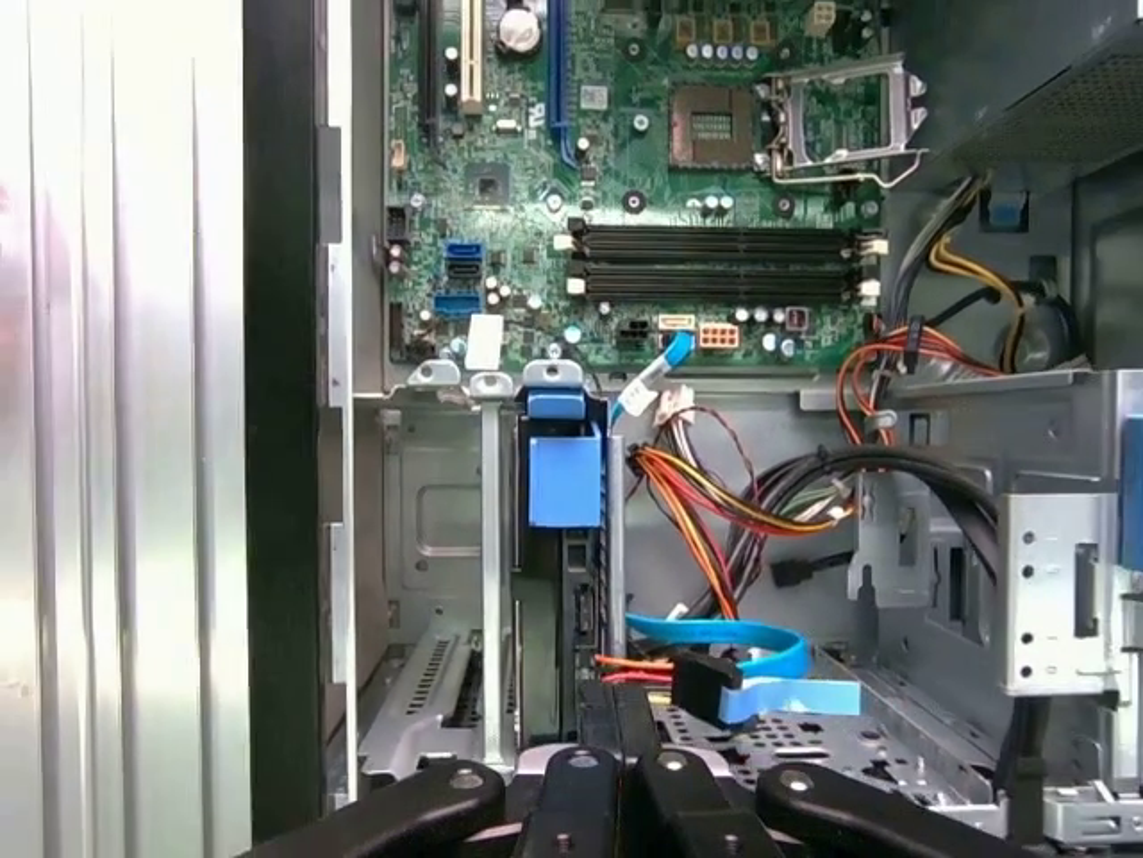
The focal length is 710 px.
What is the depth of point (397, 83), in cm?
34.2
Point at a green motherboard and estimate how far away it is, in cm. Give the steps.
Location: (600, 142)
Edges: (386, 185), (876, 185)
Apparent size = 876 − 386 = 490 px
True size ≈ 24.3 cm
Distance from the camera = focal length × true size ÷ apparent size = 710 × 24.3 ÷ 490 = 35.2 cm
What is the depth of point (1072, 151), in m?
0.315
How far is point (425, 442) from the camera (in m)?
0.360
